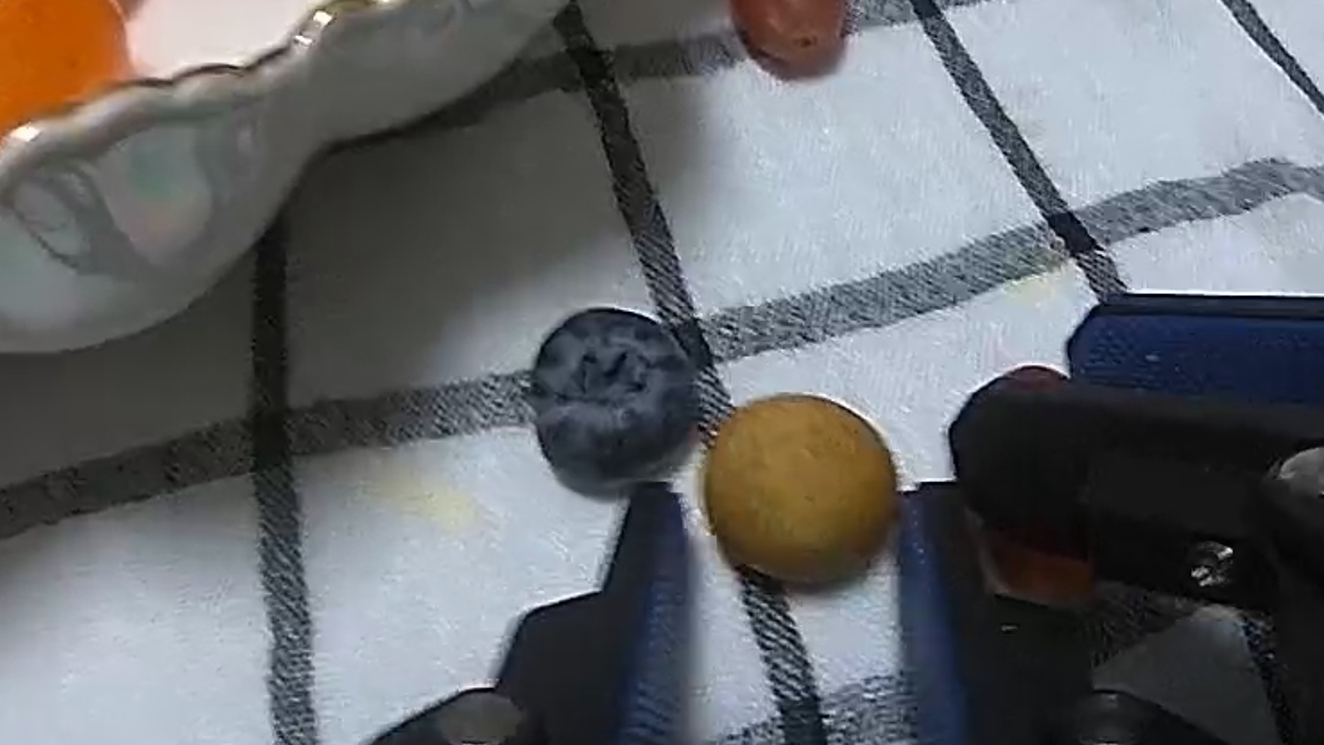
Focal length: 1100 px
**Question:** Placing a thin print of this photo face up on a lightbox and looking down, which side would the checked cloth seen at (1163, 22) appear on: left or right?
**Answer:** Right

**Question:** A hand reaching in from which edge of the photo is more likely to knock the checked cloth seen at (1163, 22), right or left?
**Answer:** Right

